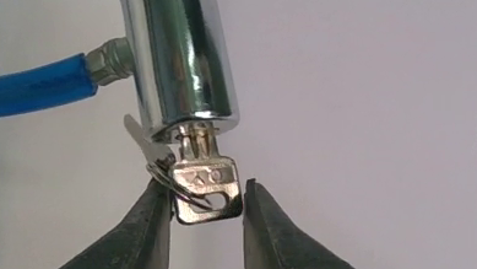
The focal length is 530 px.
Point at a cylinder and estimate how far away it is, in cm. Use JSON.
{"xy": [182, 69], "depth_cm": 13.0}
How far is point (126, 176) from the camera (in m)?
0.507
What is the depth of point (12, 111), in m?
0.168
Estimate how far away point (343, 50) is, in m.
0.701
